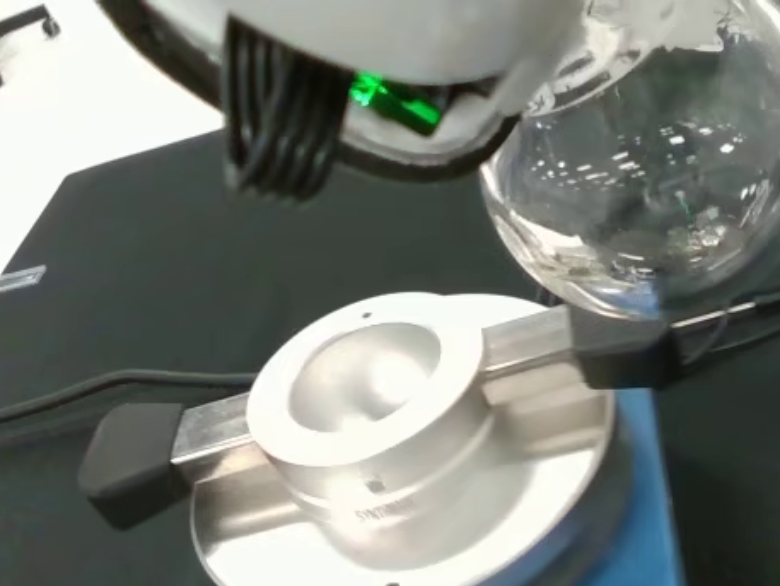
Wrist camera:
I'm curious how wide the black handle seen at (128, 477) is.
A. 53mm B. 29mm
B
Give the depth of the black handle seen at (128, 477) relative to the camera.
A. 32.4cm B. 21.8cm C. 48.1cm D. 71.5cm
A
